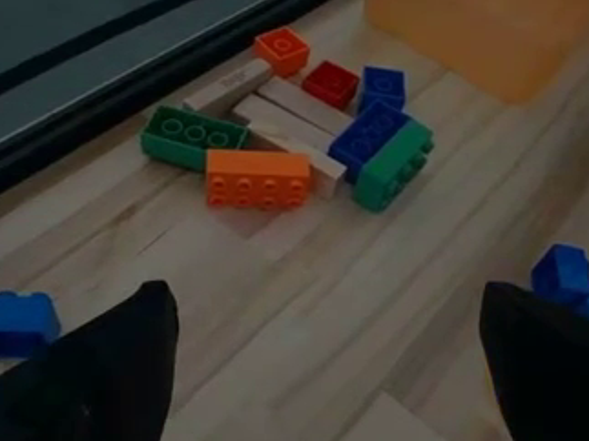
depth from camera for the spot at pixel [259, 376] ~12.5 inches
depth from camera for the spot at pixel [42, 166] ~15.0 inches
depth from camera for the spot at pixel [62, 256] ~13.6 inches
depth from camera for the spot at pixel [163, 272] ~13.7 inches
